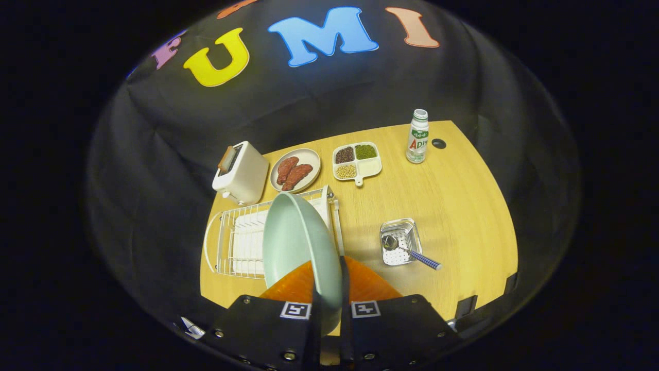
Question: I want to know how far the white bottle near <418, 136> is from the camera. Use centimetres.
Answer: I'd estimate 38.5 centimetres.

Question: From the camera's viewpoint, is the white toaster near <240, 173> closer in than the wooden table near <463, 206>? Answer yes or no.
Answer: no

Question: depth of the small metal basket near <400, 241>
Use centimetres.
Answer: Approximately 36.4 centimetres.

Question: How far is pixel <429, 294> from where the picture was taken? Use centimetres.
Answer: About 27.2 centimetres.

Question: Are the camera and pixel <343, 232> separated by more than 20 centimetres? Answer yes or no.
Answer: yes

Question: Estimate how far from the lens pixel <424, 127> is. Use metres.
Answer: That's 0.356 metres.

